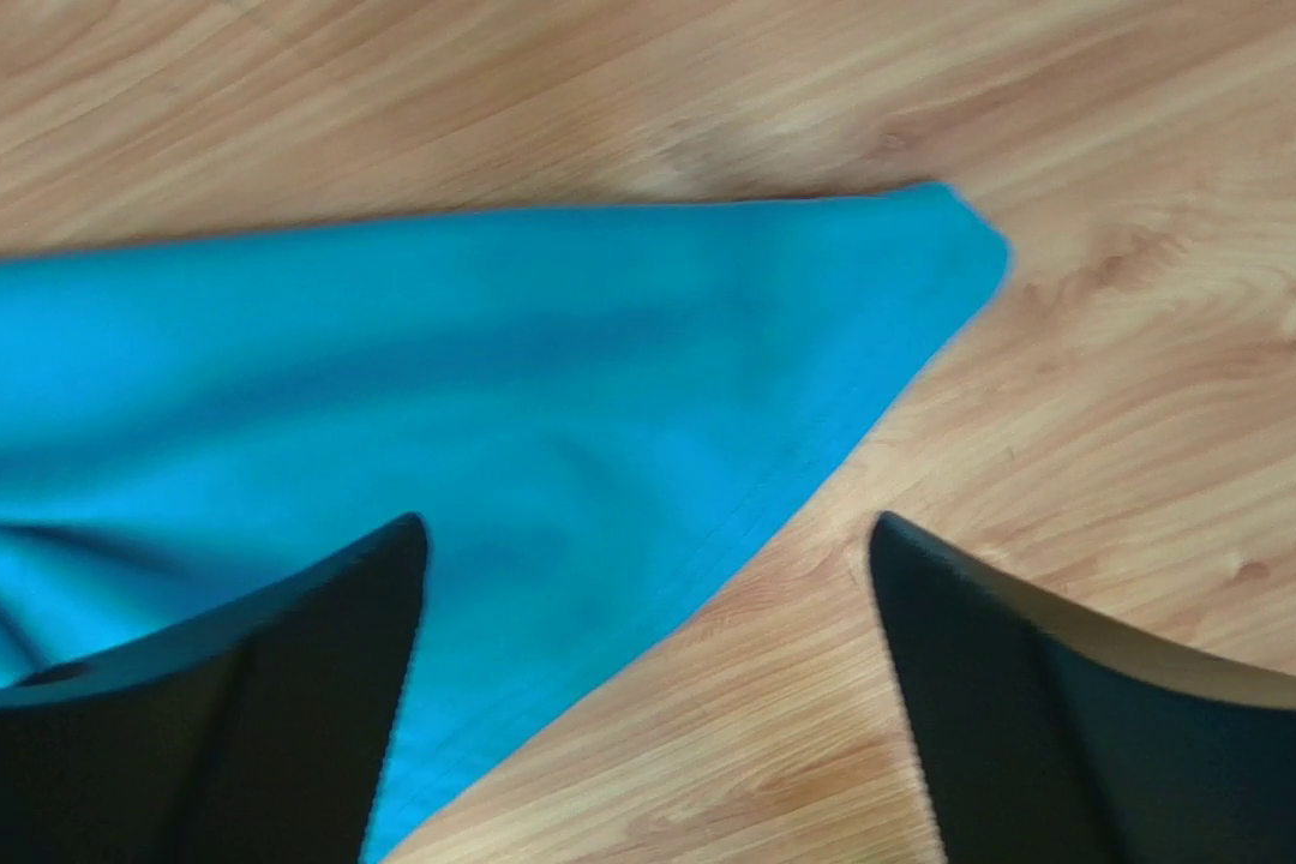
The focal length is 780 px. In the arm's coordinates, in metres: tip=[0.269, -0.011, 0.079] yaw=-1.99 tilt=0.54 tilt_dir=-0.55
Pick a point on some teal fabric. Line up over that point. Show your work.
Teal fabric: at (588, 379)
Going straight down, the gripper lands at: (638, 411)
Offset right in the picture ≈ -0.013 m
Offset up in the picture ≈ 0.010 m
Picture right, in the arm's axes = (cos(yaw), sin(yaw)) = (cos(-1.99), sin(-1.99)) = (-0.407, -0.913)
Picture up, in the arm's axes = (-sin(yaw), cos(yaw)) = (0.913, -0.407)
Move = offset right × picture right + offset up × picture up = -0.013 × (-0.407, -0.913) + 0.010 × (0.913, -0.407) = (0.014, 0.008) m
Target = tip + move = (0.269, -0.011) + (0.014, 0.008) = (0.283, -0.003) m
Length of the move = √(0.014² + 0.008²) = 0.016 m
Lined up to begin with (within 0.02 m)? 0.016 < 0.02, so yes
